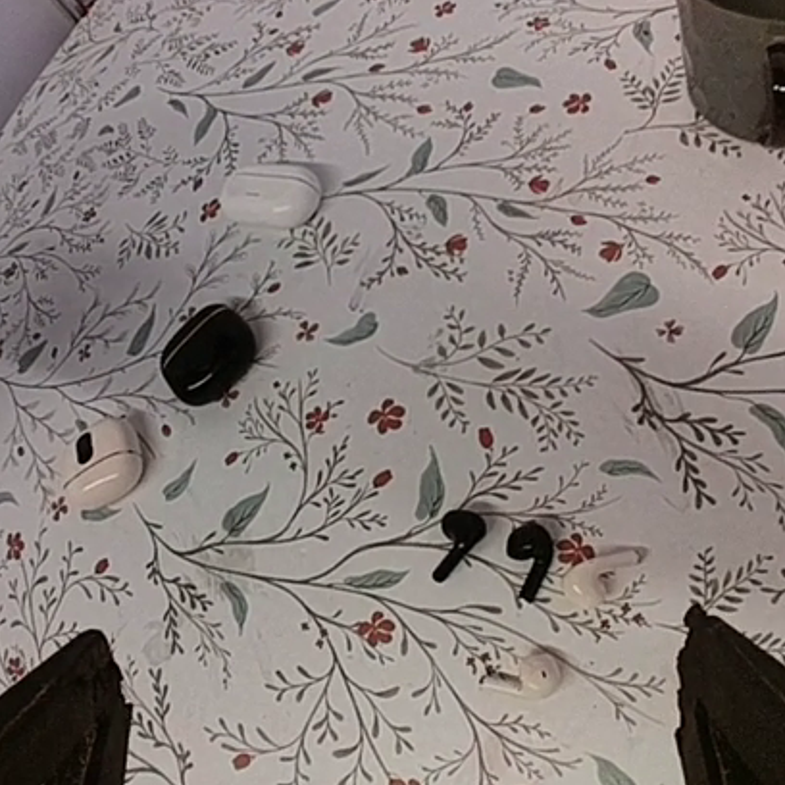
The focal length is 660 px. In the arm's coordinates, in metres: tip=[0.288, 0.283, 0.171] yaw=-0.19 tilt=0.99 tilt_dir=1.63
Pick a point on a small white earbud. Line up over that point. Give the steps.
Small white earbud: pixel (539, 674)
Where the gripper would land: (546, 658)
Error right in the image ≈ -0.002 m
Error up in the image ≈ -0.006 m
Image right, in the arm's axes = (cos(yaw), sin(yaw)) = (cos(-0.19), sin(-0.19)) = (0.982, -0.189)
Image up, in the arm's axes = (-sin(yaw), cos(yaw)) = (0.189, 0.982)
Move = error right · image right + error up · image up = -0.002 · (0.982, -0.189) + (-0.006) · (0.189, 0.982) = (-0.003, -0.006) m
Target = tip + move = (0.288, 0.283) + (-0.003, -0.006) = (0.285, 0.277) m
Distance to move = √((-0.003)² + (-0.006)²) = 0.007 m
Lined up already (within 0.02 m)? 0.007 < 0.02, so yes
